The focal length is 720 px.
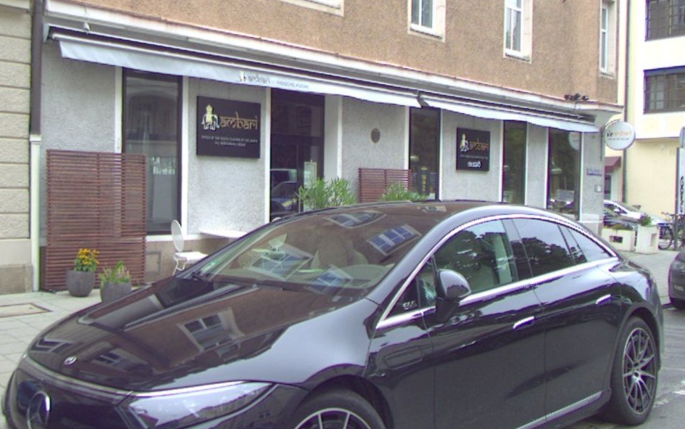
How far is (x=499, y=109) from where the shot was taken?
17432mm

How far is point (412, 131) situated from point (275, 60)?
4.05m

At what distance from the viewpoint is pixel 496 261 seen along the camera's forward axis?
4734 millimetres

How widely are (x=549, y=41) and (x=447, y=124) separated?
5031 mm

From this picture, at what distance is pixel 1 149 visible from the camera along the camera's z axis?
866 centimetres

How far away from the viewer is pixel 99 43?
9414 millimetres

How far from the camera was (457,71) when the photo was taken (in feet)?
54.8

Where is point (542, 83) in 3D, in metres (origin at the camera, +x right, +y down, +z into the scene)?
(4.94, -3.22, 19.59)

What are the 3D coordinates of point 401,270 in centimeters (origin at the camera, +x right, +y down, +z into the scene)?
(46, 44, 616)

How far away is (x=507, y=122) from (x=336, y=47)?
623 cm

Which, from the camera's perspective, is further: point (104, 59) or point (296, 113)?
point (296, 113)

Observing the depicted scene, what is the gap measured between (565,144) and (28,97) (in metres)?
16.7

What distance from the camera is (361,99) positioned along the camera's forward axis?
46.6ft

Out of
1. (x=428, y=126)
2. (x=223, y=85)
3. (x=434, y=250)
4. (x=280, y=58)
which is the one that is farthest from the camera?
(x=428, y=126)

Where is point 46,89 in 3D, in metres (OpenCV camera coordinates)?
(-3.97, -1.62, 9.13)

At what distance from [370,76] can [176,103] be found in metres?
4.59

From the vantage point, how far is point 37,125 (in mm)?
8928

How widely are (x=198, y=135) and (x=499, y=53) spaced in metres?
9.32

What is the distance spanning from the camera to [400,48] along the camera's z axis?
15089mm

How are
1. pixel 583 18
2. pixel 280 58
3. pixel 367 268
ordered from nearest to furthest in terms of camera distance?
1. pixel 367 268
2. pixel 280 58
3. pixel 583 18

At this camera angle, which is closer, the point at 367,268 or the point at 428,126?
the point at 367,268

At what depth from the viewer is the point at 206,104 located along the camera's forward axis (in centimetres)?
1131

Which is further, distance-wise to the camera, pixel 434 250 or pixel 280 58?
pixel 280 58
